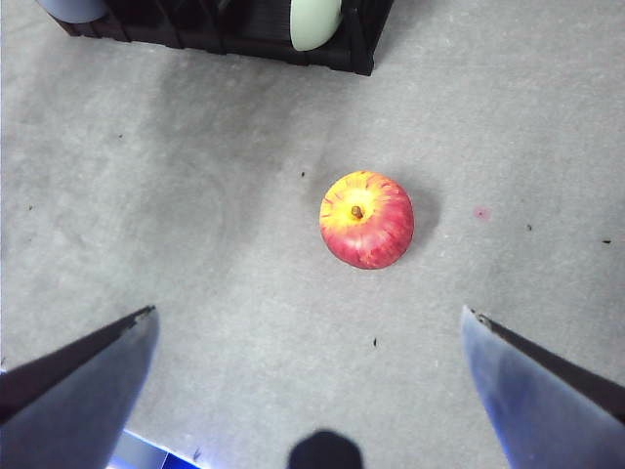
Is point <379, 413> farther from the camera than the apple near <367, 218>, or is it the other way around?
The apple near <367, 218>.
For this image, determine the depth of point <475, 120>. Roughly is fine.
38 cm.
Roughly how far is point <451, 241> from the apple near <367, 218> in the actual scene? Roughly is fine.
8 cm.
